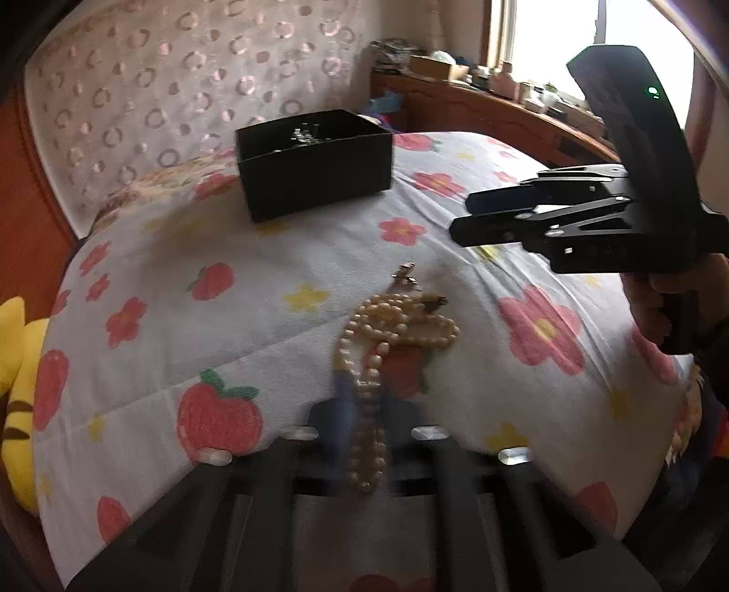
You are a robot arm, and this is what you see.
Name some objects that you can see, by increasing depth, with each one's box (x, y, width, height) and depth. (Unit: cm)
1. pearl necklace: [334, 263, 126, 230]; 15.0 cm
2. black box: [236, 110, 157, 112]; 18.7 cm

